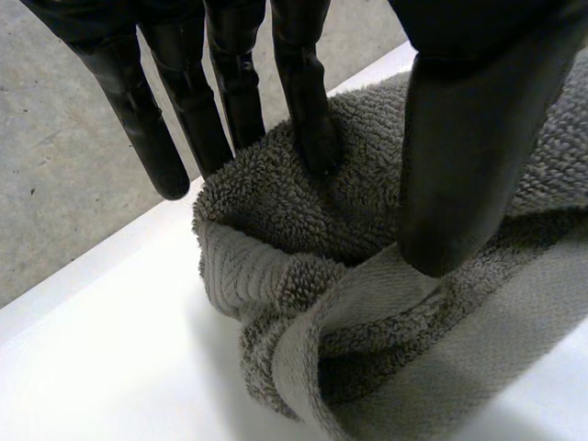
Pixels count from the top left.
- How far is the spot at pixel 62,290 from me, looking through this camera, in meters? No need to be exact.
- about 0.39 m
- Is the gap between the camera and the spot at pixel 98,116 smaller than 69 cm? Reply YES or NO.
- YES
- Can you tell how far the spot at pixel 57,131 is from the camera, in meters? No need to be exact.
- about 0.45 m
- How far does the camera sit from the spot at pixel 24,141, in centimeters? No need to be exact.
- about 44 cm
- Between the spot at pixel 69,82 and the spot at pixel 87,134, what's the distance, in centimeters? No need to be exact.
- about 7 cm
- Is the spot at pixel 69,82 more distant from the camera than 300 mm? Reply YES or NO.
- YES
